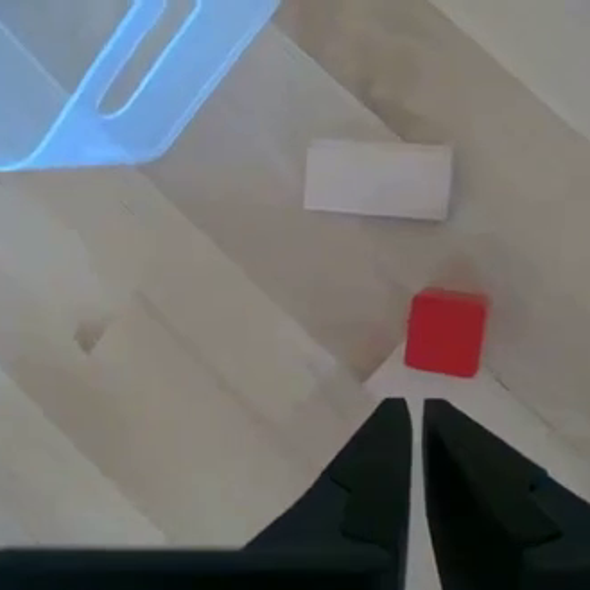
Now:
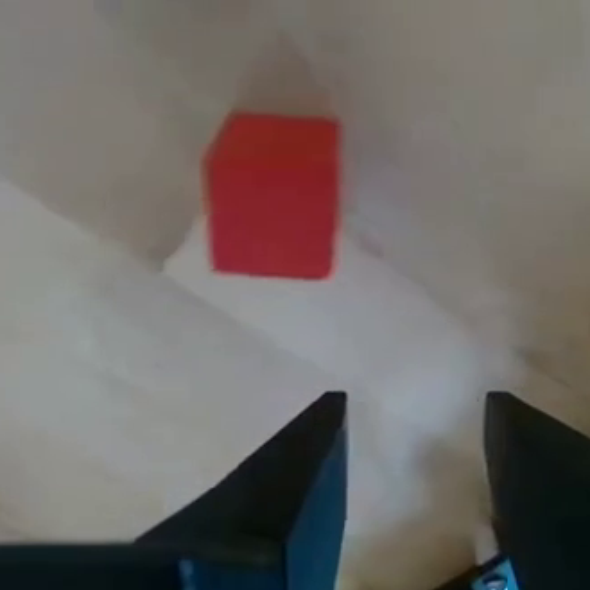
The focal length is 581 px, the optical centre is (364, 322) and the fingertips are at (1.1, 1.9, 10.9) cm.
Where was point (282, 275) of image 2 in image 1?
[445, 369]
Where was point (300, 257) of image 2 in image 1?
[457, 358]
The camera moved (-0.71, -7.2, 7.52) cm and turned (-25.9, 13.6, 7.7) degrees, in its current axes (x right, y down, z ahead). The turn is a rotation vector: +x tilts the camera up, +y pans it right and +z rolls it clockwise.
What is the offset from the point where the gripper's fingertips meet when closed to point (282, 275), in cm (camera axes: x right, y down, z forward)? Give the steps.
In image 1: (445, 369)
Lens distortion: small
Without the rotation = (445, 369) rotated by (25.9, -13.6, -7.7) degrees = (292, 93)
Parallax in y = 93 - 275 = -182 px
Pixels from centre = 93 - 322 = -229 px
Depth = (focal length × move down - pixels from centre × move ahead) / parallax = (581 × (-7.2) - (-229) × 7.52) / (-182) = (-4183.2 - (-1722.08)) / (-182) = -2461.12 / (-182) = 13.5 cm
Right of the camera = (x - centre x) × depth / focal length = (282 - 364) × 13.5 / 581 = -1.9 cm
Down from the camera = (y - centre y) × depth / focal length = (275 - 322) × 13.5 / 581 = -1.1 cm
From the fingertips = (right, down, depth) - fingertips = (-1.9, -1.1, 13.5) - (1.1, 1.9, 10.9) = (-3.0, -3.0, 2.6) cm
Is that point where the fingertips would close? no
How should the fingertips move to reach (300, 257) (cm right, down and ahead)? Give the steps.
In image 1: (457, 358)
Lens distortion: small
Without the rotation = (457, 358) rotated by (25.9, -13.6, -7.7) degrees = (303, 79)
Parallax in y = 79 - 257 = -178 px
Pixels from centre = 79 - 322 = -243 px
Depth = (focal length × move down - pixels from centre × move ahead) / parallax = (581 × (-7.2) - (-243) × 7.52) / (-178) = (-4183.2 - (-1827.36)) / (-178) = -2355.84 / (-178) = 13.2 cm
Right of the camera = (x - centre x) × depth / focal length = (300 - 364) × 13.2 / 581 = -1.5 cm
Down from the camera = (y - centre y) × depth / focal length = (257 - 322) × 13.2 / 581 = -1.5 cm
From the fingertips = (right, down, depth) - fingertips = (-1.5, -1.5, 13.2) - (1.1, 1.9, 10.9) = (-2.6, -3.4, 2.3) cm
Is that point where the fingertips would close? no
